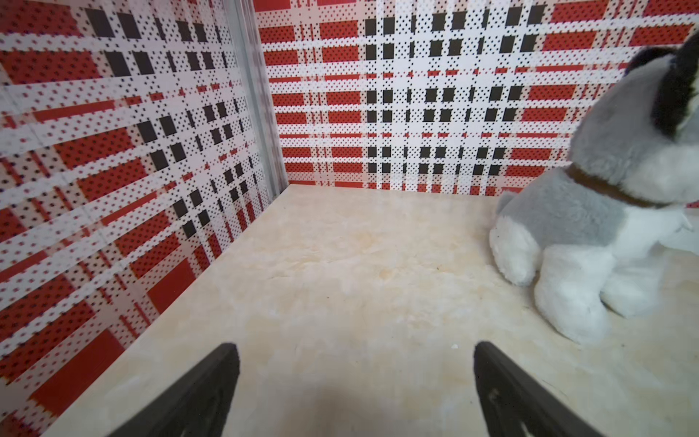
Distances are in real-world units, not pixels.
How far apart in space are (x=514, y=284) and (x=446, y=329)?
10.9 centimetres

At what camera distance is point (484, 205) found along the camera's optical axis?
0.447 meters

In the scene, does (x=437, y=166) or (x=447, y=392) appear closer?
(x=447, y=392)

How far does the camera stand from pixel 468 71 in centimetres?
41.7

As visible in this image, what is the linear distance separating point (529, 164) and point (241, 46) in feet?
1.863

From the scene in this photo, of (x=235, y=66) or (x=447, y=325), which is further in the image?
(x=235, y=66)

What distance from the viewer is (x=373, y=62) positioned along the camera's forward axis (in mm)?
435

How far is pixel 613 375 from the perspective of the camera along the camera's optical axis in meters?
0.209

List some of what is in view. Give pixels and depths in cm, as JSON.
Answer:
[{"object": "plush husky", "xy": [590, 227], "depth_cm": 22.0}]

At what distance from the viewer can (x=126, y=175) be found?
0.284 metres

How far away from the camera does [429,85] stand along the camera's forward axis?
43.9 centimetres

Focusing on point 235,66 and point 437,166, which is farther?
point 437,166

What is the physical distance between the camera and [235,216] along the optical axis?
47.5 cm

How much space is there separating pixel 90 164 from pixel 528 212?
465 millimetres

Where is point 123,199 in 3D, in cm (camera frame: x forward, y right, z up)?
(28.3, -26.6, 1.7)

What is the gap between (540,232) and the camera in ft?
0.845

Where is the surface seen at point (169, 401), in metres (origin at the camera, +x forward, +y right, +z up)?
(0.067, -0.050, -0.048)

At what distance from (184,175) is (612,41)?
660mm
